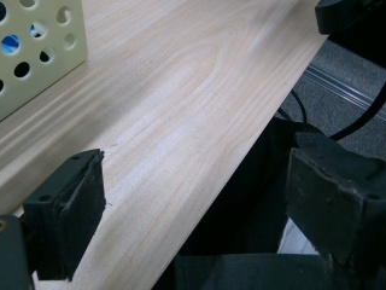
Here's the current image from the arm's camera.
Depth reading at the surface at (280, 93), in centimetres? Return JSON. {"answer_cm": 18.3}
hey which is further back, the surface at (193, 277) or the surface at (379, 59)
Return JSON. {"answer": "surface at (379, 59)"}
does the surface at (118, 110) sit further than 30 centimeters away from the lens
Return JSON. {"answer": false}
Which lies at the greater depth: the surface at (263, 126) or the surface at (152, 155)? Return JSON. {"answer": "surface at (263, 126)"}
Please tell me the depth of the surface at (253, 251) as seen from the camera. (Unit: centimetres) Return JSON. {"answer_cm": 20.5}
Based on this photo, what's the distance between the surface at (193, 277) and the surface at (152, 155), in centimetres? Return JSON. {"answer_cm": 10.2}
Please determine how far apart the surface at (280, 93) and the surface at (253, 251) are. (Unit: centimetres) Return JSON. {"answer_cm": 12.0}
